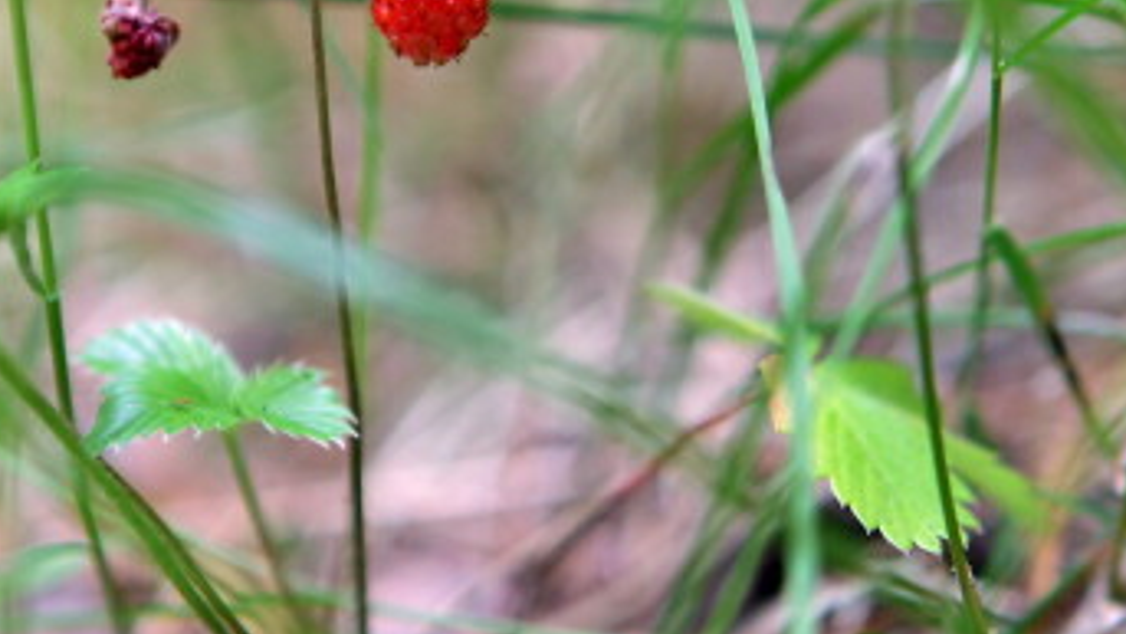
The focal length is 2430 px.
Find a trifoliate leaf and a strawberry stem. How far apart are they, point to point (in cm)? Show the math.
Trifoliate leaf: pixel (894, 451), depth ≈ 22.7 cm
Strawberry stem: pixel (336, 254), depth ≈ 21.3 cm
Difference in the image plane ≈ 5.5 cm
Depth difference = 22.7 − 21.3 = 1.4 cm
Distance = √(difference in the image plane² + depth difference²) = √(5.5² + 1.4²) = 5.7 cm
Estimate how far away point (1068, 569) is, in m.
0.26
